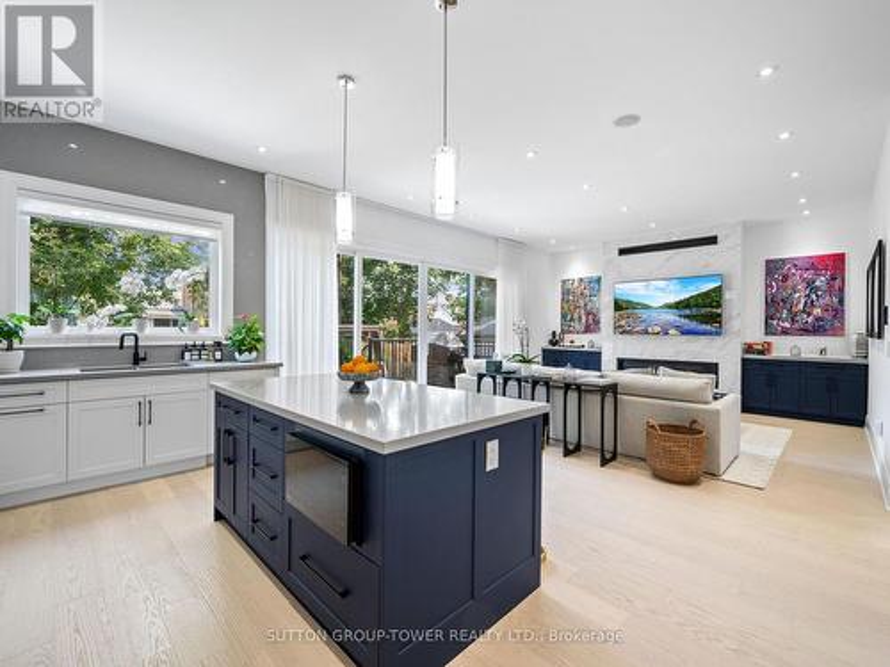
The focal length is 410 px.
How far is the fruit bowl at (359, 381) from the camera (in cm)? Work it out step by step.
Edges: (338, 376), (382, 375)
Real size: about 25.2 cm
Size in pixels = sqrt((382 - 338)^2 + (376 - 375)^2) = 44 px
Distance from the camera = focal length * real size / size in pixels = 410 * 25.2 / 44 = 234.8 cm
